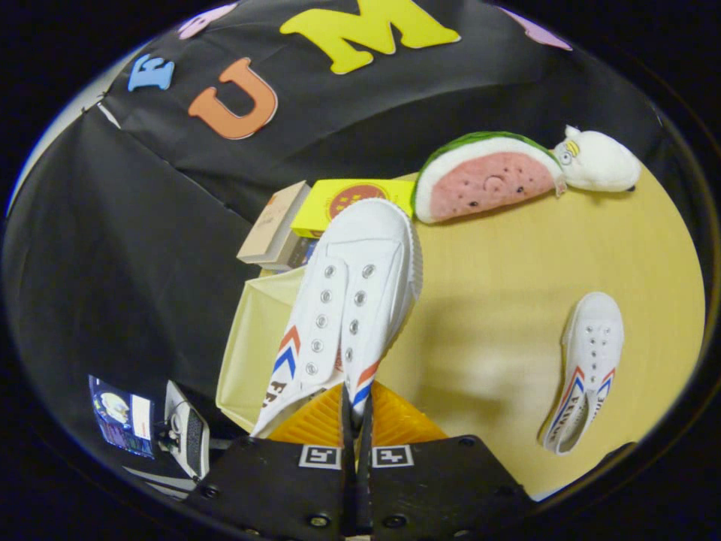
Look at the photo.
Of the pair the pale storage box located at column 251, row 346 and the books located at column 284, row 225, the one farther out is the books.
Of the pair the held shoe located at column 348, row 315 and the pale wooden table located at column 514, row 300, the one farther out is the pale wooden table.
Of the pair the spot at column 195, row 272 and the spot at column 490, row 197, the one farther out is the spot at column 195, row 272.
